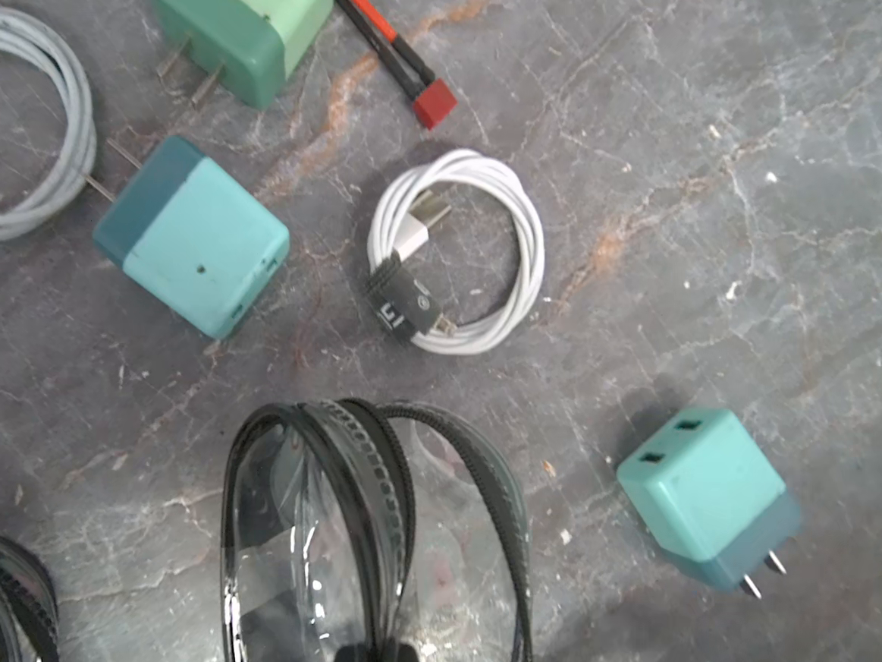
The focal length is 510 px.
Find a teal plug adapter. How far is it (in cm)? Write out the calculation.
Pixel: (189, 233)
Opposite edges: (151, 292), (234, 180)
Size in pixels = √((234 − 151)² + (292 − 180)²) = 139 px
Physical size ≈ 4.0 cm
Distance from the camera = focal length × physical size ÷ size in pixels = 510 × 4.0 ÷ 139 = 14.7 cm
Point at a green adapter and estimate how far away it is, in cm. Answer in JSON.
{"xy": [244, 1], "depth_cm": 15.4}
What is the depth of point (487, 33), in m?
0.192
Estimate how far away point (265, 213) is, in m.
0.157
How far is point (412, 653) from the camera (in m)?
0.090
